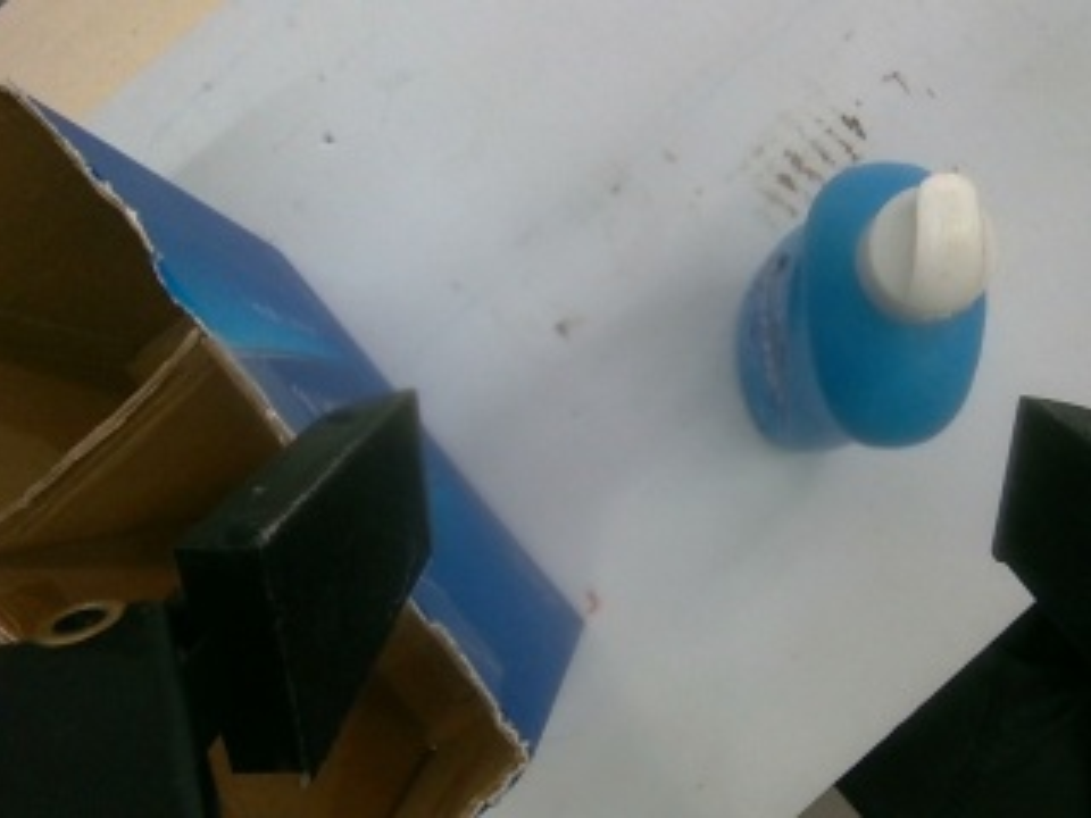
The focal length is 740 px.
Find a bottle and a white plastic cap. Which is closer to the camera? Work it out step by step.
Bottle: at (864, 308), depth ≈ 19.6 cm
White plastic cap: at (929, 247), depth ≈ 17.5 cm
Depths: 17.5 < 19.6
Answer: white plastic cap
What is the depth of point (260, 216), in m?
0.371
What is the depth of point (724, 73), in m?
0.376
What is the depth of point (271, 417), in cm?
20.4
